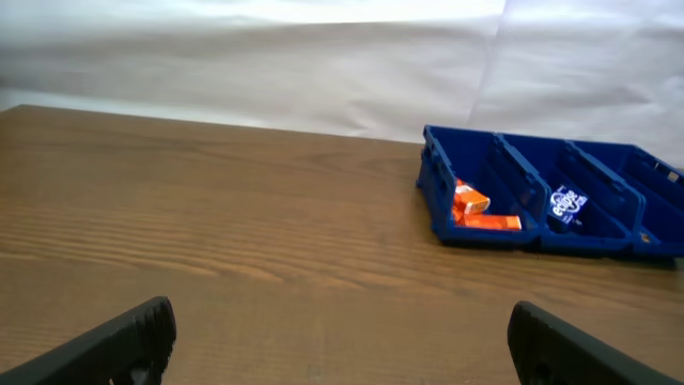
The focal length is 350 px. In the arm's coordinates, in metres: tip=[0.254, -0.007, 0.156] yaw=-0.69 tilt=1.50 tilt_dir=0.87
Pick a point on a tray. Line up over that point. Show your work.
Tray: pixel (433, 193)
Where the gripper would land: below the image
Gap right in the image ≈ 0.111 m
Gap up in the image ≈ 0.296 m
Image right, in the arm's axes = (cos(yaw), sin(yaw)) = (cos(-0.69), sin(-0.69)) = (0.771, -0.637)
Image up, in the arm's axes = (-sin(yaw), cos(yaw)) = (0.637, 0.771)
Move = gap right × image right + gap up × image up = 0.111 × (0.771, -0.637) + 0.296 × (0.637, 0.771) = (0.274, 0.158) m
New position = tip + move = (0.254, -0.007) + (0.274, 0.158) = (0.528, 0.151) m
Distance to move = √(0.274² + 0.158²) = 0.316 m
Lined up already (within 0.02 m)? 0.316 ≥ 0.02, so no
